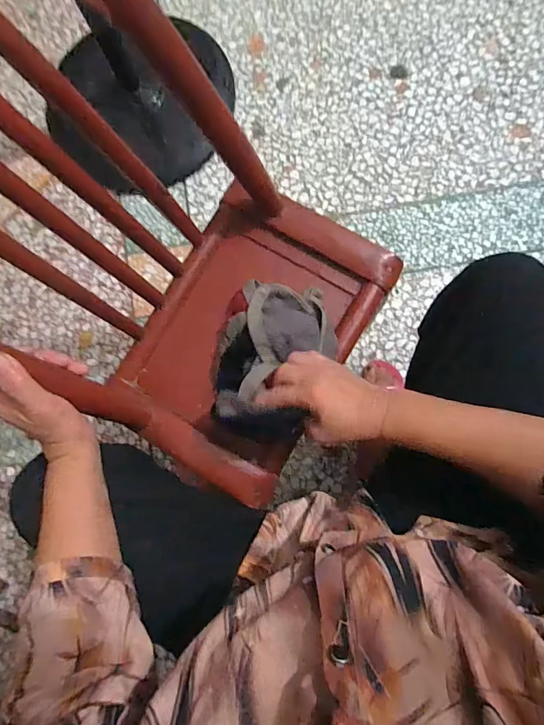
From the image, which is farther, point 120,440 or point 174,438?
point 120,440

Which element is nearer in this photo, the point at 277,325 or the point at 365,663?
the point at 365,663

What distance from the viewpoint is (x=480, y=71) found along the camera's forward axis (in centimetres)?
88.8

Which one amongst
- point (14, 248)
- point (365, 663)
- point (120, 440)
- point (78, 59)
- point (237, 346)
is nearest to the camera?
point (365, 663)

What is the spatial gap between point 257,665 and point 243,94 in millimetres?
1055

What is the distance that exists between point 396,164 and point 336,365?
0.670m

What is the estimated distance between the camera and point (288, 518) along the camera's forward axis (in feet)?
1.547

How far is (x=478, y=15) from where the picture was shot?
0.905 meters

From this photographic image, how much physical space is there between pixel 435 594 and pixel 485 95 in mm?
1031

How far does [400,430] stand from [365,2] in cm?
105.9

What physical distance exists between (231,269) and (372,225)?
0.443 metres

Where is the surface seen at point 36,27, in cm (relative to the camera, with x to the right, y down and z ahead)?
(-59.3, -84.5, 101.5)

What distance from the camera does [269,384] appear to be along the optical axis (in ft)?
1.477

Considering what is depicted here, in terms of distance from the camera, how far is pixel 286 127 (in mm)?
915

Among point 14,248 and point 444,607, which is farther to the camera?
point 14,248

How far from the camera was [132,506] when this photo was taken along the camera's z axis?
51.9cm

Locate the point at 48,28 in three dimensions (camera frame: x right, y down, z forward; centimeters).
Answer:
(-56.0, -83.8, 100.8)

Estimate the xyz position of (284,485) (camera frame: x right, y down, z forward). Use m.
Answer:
(0.024, 0.248, 0.812)

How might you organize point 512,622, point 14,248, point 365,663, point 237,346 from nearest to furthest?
point 512,622
point 365,663
point 14,248
point 237,346

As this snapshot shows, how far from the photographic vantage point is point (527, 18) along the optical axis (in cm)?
89.5

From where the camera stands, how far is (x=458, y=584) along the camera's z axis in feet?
0.838

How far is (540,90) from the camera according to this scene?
2.854 ft

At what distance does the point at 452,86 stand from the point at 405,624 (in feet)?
3.468
